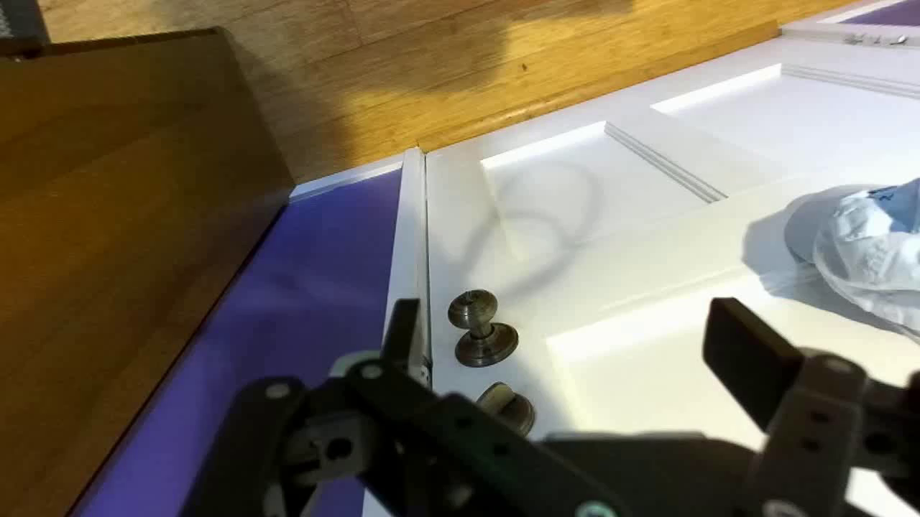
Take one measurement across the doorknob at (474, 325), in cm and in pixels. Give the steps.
Physical size ~ 7.8 cm
Endpoints: (457, 296), (497, 362)
Size in the image = sqrt((497 - 457)**2 + (362 - 296)**2) = 77 px
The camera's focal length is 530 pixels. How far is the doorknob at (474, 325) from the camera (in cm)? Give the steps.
Distance = focal length * physical size / size in the image = 530 * 7.8 / 77 = 53.7 cm
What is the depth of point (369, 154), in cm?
137.5
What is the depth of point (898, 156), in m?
0.638
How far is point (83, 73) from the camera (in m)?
0.701
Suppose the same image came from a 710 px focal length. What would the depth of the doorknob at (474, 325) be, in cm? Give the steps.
Distance = focal length * physical size / size in the image = 710 * 7.8 / 77 = 71.9 cm
